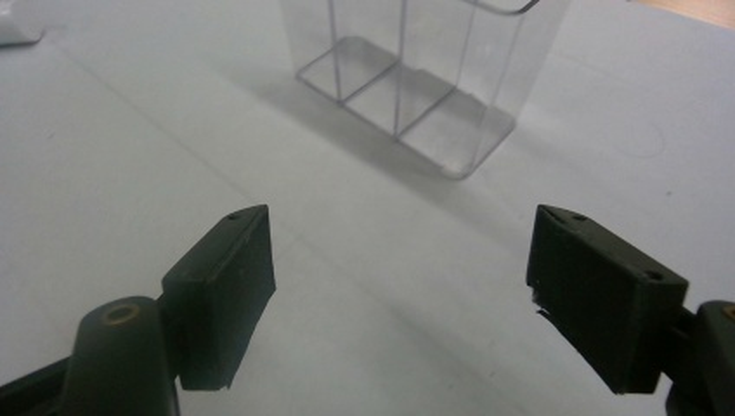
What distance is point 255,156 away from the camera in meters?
0.203

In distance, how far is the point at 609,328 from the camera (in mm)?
73

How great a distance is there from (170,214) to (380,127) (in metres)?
0.119

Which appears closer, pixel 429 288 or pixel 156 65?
pixel 429 288

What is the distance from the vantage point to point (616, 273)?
0.232ft

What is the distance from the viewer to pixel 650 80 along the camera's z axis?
23.3 centimetres

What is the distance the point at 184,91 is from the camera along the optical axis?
233 millimetres

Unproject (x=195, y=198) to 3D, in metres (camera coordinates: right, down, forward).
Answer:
(-0.086, -0.005, 0.189)

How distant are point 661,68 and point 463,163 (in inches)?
6.18

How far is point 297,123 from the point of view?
0.217 metres

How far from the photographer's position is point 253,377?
0.143 m

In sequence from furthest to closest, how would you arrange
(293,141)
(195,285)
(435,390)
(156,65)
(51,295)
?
(156,65)
(293,141)
(51,295)
(435,390)
(195,285)

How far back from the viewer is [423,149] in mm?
204

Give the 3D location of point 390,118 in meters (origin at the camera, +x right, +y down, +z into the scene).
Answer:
(0.014, -0.051, 0.218)

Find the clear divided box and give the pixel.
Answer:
(416, 78)

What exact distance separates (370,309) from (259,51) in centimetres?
19.3

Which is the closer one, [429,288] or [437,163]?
[429,288]

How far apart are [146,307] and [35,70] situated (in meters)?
0.279
